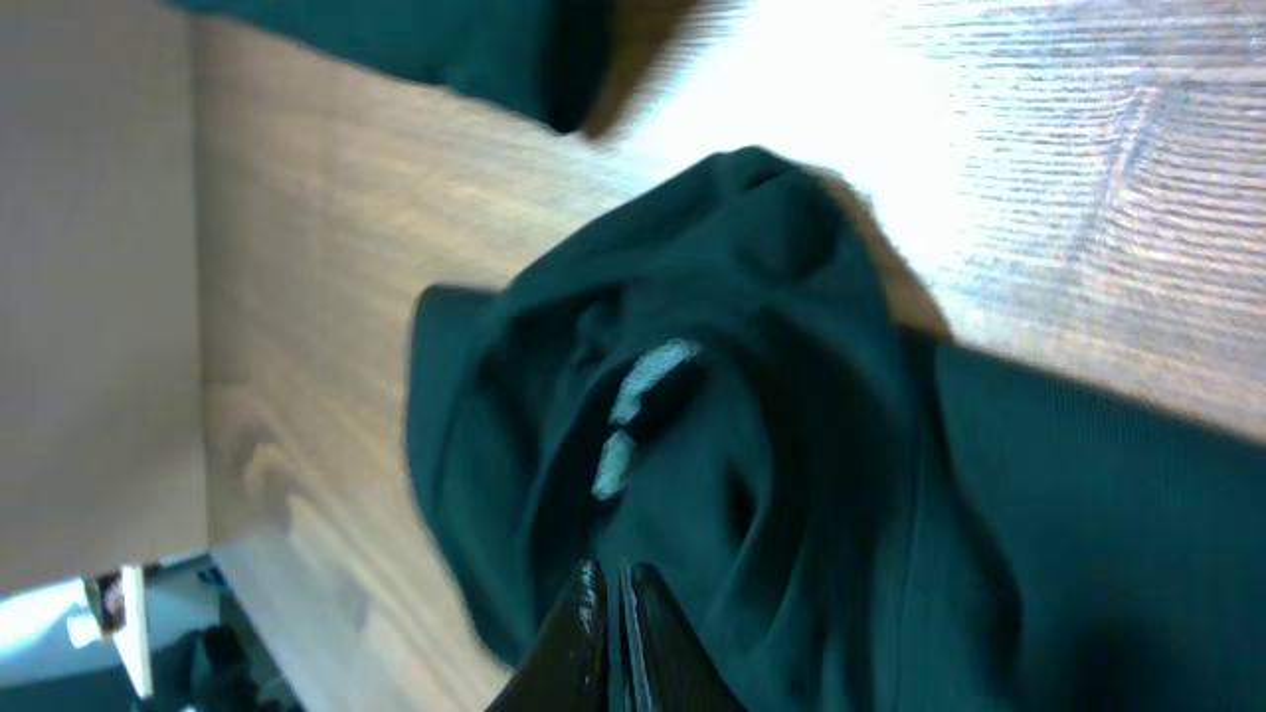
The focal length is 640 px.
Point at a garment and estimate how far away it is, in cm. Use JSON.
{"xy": [942, 534], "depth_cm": 14.8}
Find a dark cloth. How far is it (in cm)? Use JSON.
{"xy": [511, 52], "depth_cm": 19.0}
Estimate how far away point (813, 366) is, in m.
0.150
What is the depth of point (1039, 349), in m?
0.144
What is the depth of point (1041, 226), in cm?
14.1
